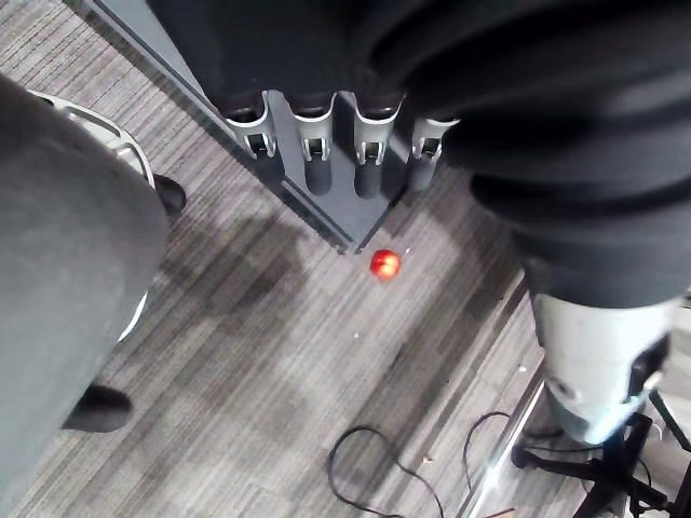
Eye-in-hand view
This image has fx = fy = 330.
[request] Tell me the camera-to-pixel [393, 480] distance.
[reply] 747 mm.
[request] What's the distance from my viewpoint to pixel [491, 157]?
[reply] 62 mm.
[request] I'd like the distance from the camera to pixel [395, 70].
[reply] 63 mm.
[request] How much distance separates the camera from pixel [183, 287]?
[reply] 558 mm.
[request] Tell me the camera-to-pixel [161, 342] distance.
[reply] 549 mm.
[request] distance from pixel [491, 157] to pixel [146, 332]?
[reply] 615 mm.
